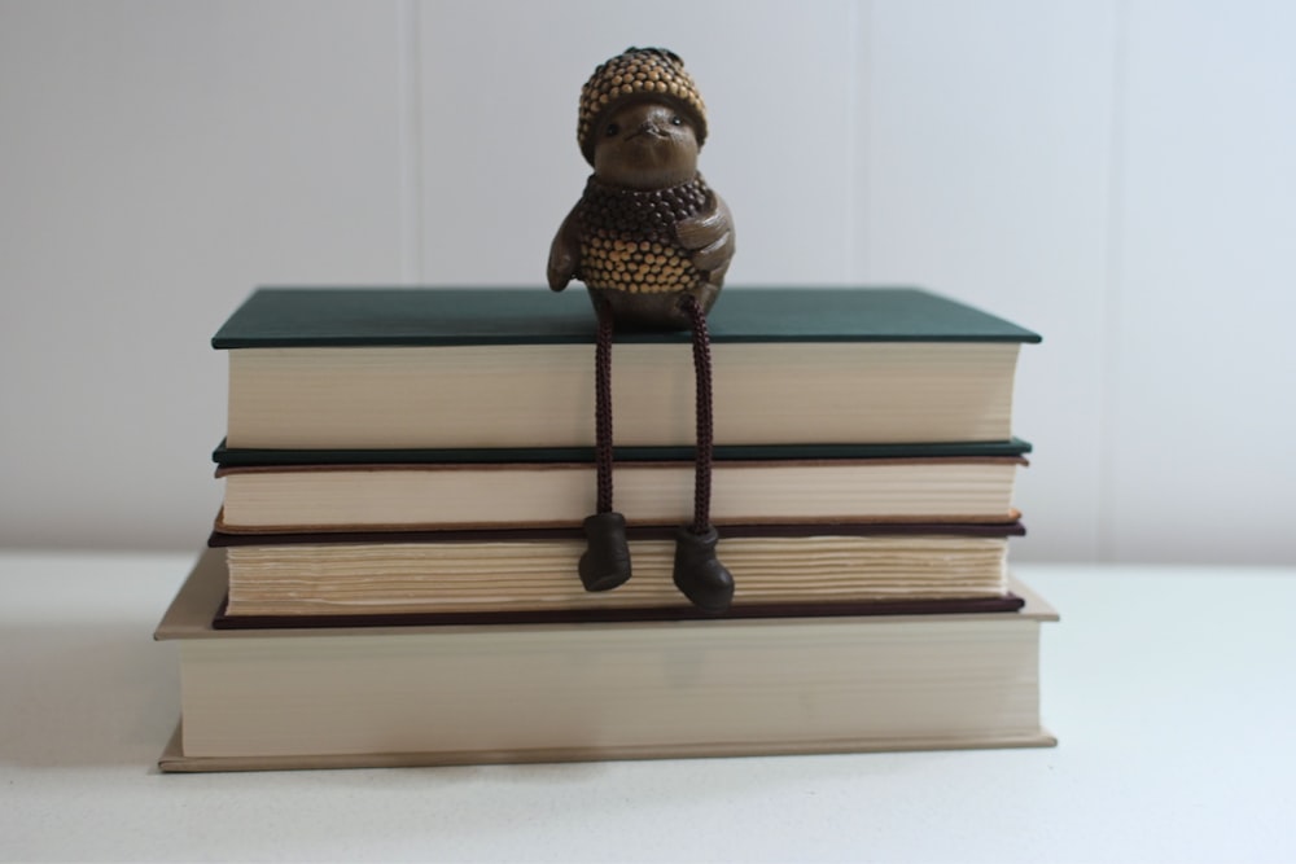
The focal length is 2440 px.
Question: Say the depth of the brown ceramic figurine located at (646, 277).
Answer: 645 mm

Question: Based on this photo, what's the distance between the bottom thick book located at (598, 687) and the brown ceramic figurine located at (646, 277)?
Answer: 111 mm

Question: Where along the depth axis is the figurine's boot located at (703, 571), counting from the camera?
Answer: 639 mm

